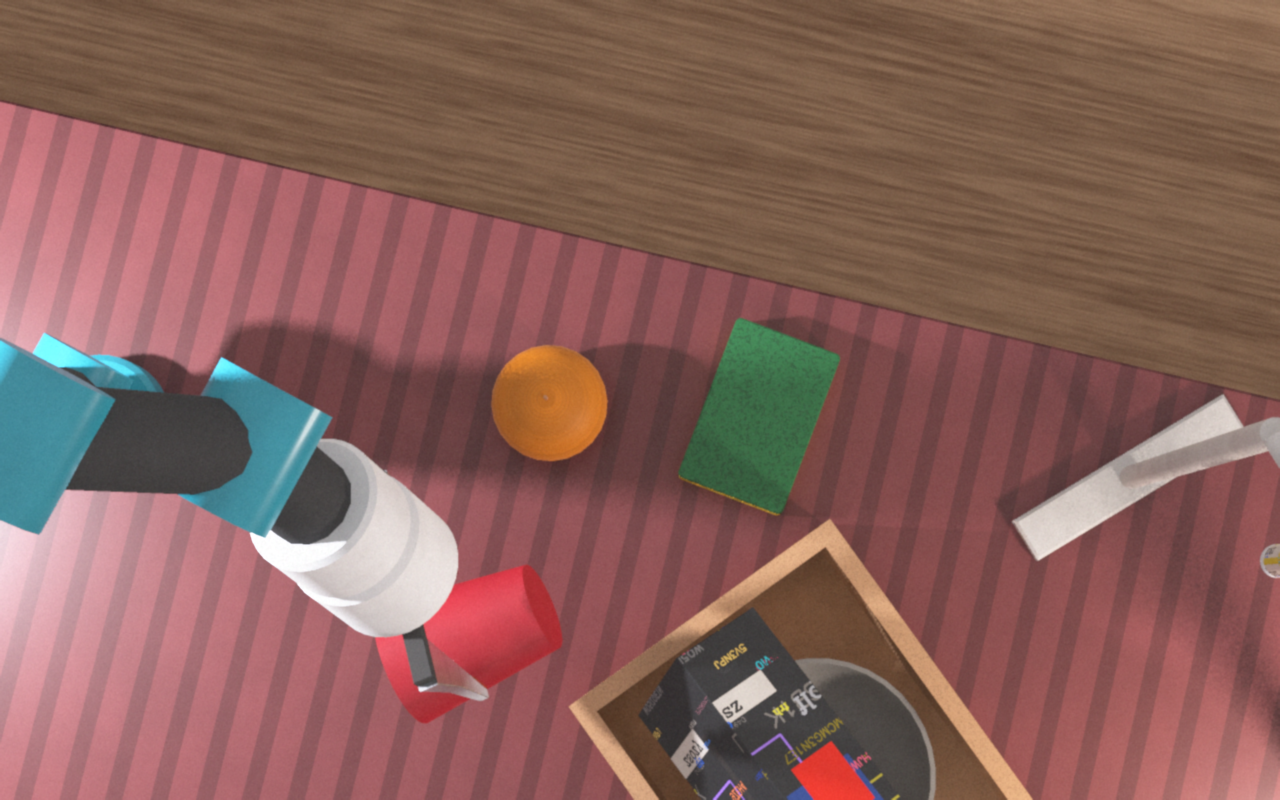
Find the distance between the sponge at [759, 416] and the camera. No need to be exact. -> roughly 1.6 meters
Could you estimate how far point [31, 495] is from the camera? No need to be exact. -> roughly 1.0 meters
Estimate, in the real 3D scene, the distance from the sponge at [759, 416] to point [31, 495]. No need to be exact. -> roughly 0.6 meters
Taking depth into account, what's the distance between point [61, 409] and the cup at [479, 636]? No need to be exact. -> roughly 0.4 meters
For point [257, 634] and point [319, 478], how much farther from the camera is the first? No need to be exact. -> roughly 0.4 meters
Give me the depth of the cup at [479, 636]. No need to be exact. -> roughly 1.4 meters
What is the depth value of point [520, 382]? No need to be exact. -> roughly 1.5 meters
